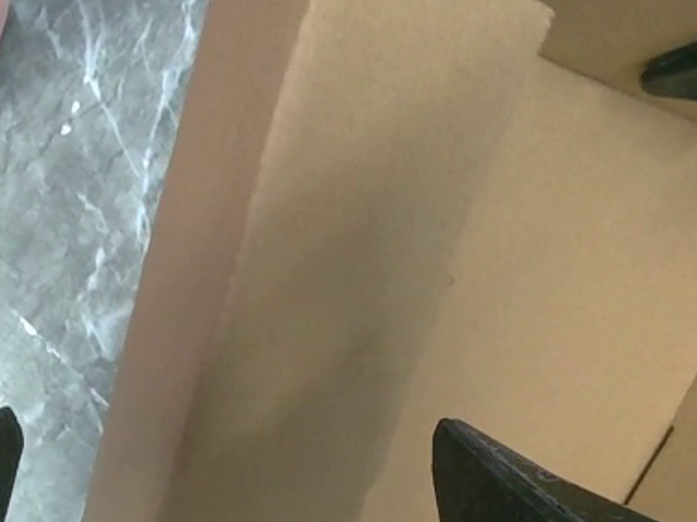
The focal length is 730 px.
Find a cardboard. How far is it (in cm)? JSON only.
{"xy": [357, 78], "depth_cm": 13.2}
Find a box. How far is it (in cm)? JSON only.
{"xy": [431, 213], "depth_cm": 15.2}
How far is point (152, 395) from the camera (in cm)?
17.2
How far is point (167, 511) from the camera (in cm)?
15.7
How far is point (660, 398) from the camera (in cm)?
31.7
